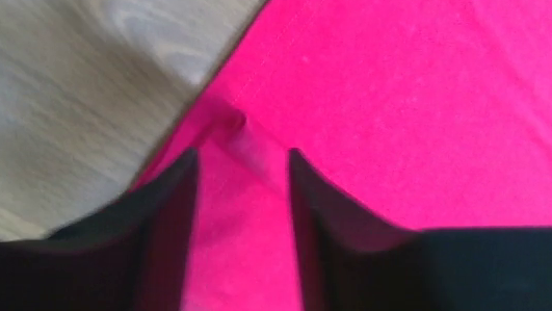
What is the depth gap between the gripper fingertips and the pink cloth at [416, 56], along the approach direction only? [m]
0.087 meters along the approach axis.
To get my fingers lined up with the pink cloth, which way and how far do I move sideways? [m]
Probably 0.095 meters to the right.
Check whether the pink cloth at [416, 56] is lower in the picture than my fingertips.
No.
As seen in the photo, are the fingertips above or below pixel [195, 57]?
The fingertips appear below pixel [195, 57] in the photo.
